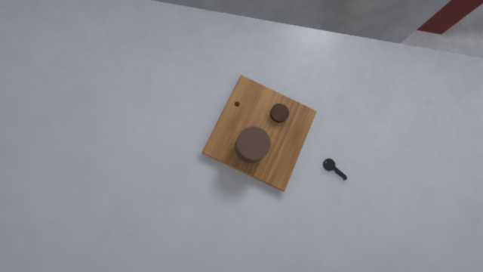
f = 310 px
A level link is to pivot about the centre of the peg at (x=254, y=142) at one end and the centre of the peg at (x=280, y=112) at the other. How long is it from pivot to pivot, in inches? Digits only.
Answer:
3
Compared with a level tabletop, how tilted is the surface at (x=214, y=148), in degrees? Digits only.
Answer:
0
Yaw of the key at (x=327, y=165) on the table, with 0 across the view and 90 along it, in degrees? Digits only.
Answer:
49
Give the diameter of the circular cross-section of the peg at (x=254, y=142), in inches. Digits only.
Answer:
2
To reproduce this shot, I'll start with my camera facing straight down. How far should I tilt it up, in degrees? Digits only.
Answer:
17
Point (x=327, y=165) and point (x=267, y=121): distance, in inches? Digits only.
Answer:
5
